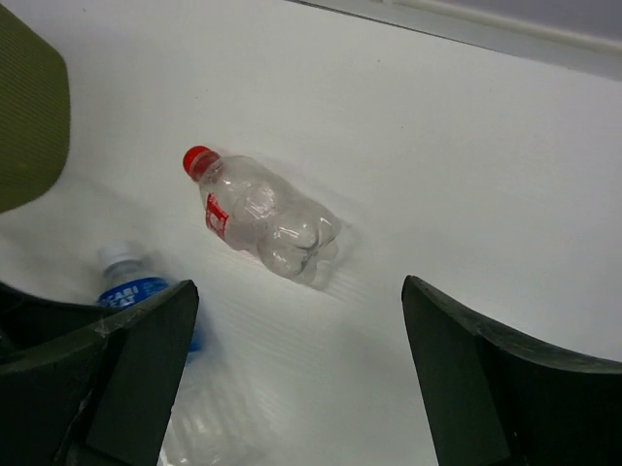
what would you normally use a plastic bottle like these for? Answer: holding drinks
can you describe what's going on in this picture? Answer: two clear plastic bottles are lying on a plain pale surface, one with a red cap and the other with a white cap and a blue label. dark gripper fingers reach in from the bottom corners, with one partly covering the blue-label bottle. there's also a dark olive-coloured object at the upper left edge.
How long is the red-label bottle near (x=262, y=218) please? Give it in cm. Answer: 15.4
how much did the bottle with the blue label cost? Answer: can't tell from the photo
